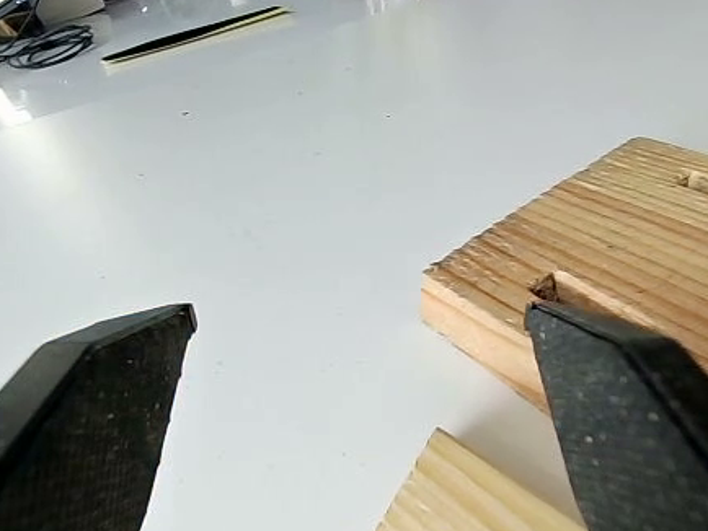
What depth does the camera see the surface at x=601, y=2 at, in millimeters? roughly 469 mm
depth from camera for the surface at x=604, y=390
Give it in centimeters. roughly 7.0 cm
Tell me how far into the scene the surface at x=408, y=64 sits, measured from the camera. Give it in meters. roughly 0.416 m
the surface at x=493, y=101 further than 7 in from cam yes
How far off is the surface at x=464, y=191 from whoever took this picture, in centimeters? roughly 26.3 cm
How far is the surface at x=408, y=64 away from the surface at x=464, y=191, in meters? roughly 0.199 m
